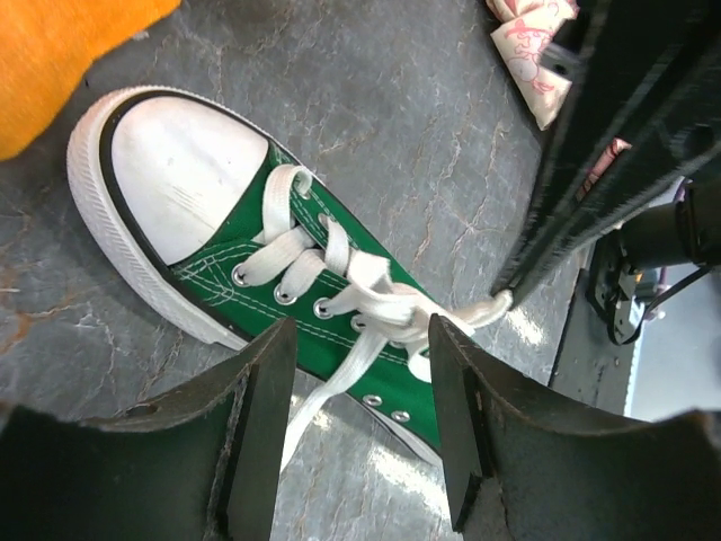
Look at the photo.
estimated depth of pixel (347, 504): 22.5 centimeters
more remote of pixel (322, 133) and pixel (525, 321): pixel (525, 321)
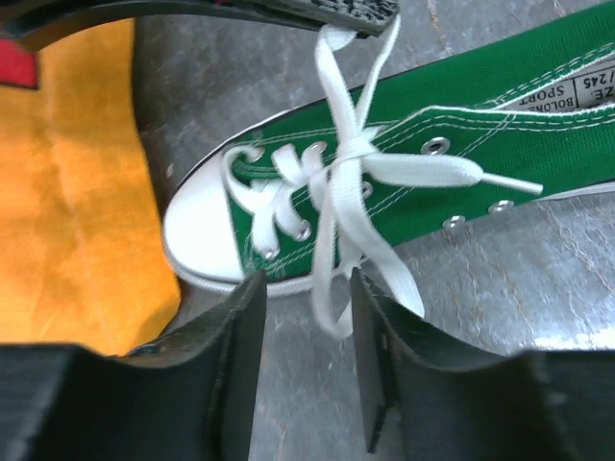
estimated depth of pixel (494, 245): 17.5 centimeters
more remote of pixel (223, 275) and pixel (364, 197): pixel (223, 275)
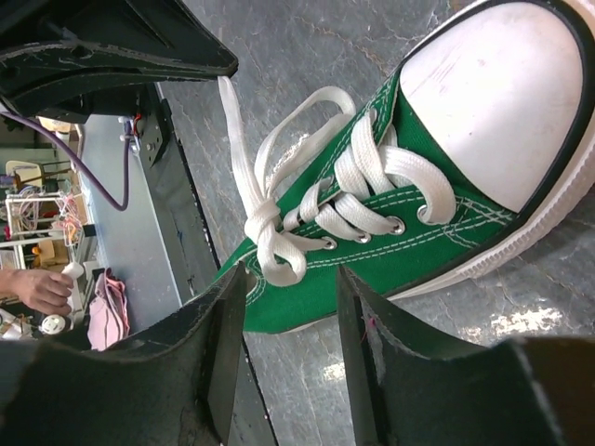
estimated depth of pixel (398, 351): 6.4 centimeters
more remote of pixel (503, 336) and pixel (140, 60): pixel (140, 60)
